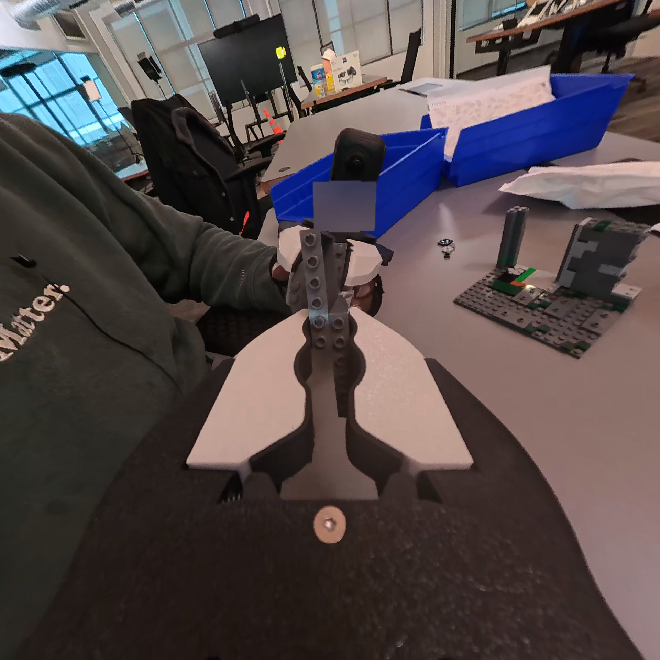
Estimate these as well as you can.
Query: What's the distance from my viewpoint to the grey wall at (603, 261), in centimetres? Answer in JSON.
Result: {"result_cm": 26}
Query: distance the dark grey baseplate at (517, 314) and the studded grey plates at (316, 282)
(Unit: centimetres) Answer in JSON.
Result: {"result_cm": 26}
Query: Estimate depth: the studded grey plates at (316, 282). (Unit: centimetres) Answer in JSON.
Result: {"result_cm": 11}
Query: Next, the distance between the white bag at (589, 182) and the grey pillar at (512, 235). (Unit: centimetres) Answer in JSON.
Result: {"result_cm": 16}
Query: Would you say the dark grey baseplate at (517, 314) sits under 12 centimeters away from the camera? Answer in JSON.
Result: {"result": false}
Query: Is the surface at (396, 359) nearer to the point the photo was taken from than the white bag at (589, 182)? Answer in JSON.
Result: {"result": true}
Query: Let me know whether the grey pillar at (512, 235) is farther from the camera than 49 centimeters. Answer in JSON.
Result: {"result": false}
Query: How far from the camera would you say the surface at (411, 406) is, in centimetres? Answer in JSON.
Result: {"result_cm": 8}
